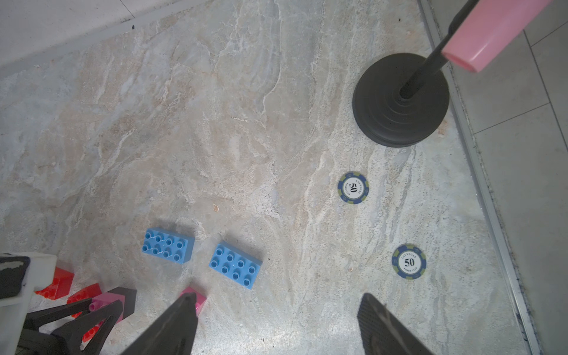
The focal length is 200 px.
Input: In the gripper's frame, what is the left/right and up/down move toward the black stand at (x=399, y=105)? Reply in plain English.
Output: 15.5 cm right and 6.3 cm up in the gripper frame.
Input: Should you shift left or right to be lined up with the pink brick at (x=202, y=298)? Reply in plain English.
Output: Left, judging by the image.
Input: State the lateral offset of the blue brick at (x=231, y=261) with respect to the gripper tips. Reply in plain English.
Output: Looks like 5.9 cm left.
Input: Report the distance the pink brick at (x=202, y=298) lies ahead of the fingertips along the gripper's heading. Reply in plain English.
Output: 12.3 cm from the fingertips.
